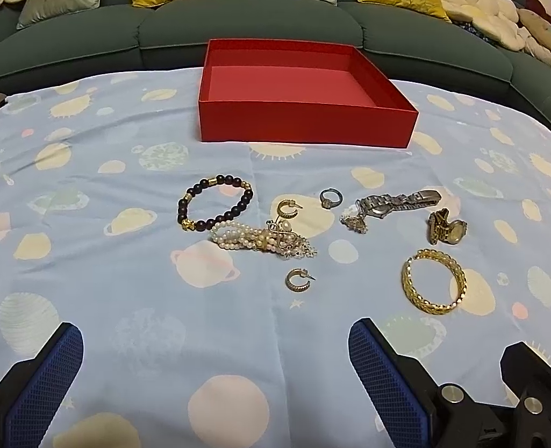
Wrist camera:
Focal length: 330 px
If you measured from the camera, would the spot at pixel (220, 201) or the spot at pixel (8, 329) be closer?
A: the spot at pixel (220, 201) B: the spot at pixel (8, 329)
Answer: B
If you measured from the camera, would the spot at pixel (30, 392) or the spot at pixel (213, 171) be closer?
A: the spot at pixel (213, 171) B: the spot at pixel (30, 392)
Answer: B
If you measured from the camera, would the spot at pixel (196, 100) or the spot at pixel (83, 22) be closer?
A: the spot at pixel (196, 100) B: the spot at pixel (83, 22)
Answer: A
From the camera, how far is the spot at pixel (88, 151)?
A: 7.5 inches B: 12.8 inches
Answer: B
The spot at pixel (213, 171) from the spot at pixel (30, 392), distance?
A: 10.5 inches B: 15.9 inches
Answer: A
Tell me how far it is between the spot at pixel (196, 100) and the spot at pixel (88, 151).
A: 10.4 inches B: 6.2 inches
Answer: B
